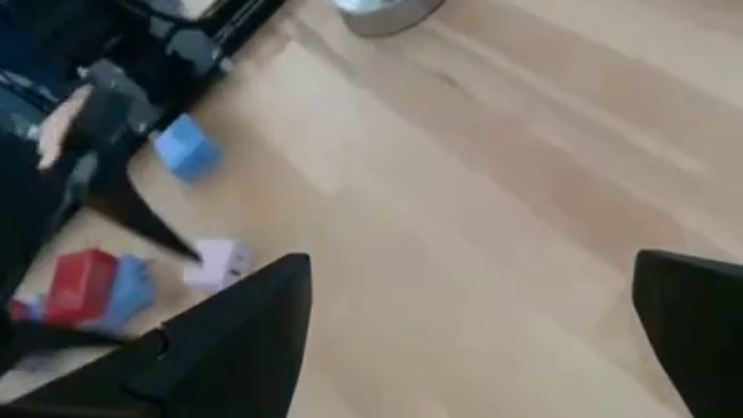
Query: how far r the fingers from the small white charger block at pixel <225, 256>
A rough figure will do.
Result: Approx. 42 cm.
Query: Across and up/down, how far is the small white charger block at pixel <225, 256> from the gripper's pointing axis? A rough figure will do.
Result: Left by 18 cm; down by 17 cm.
